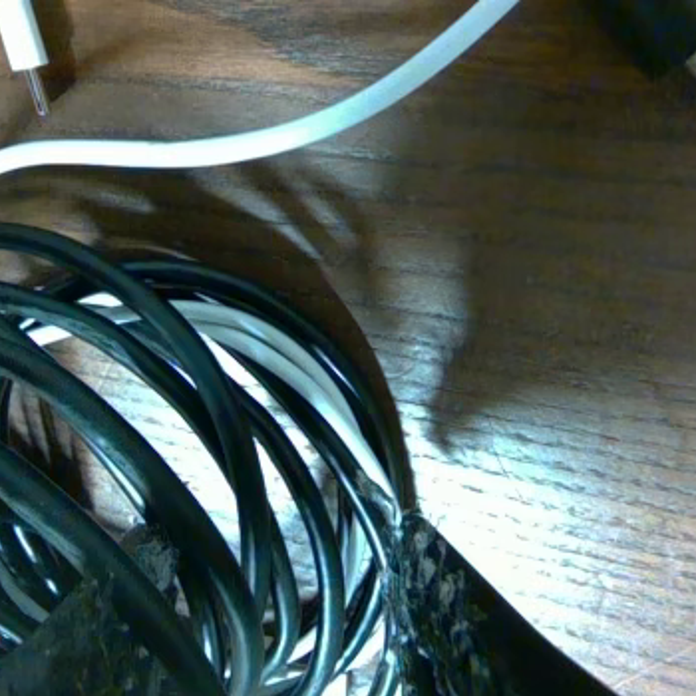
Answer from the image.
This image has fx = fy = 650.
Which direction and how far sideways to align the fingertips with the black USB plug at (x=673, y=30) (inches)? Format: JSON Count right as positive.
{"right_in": 1.9}
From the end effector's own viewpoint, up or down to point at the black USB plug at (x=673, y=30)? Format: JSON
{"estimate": "up"}
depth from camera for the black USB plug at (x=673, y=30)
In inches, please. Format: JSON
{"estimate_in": 2.9}
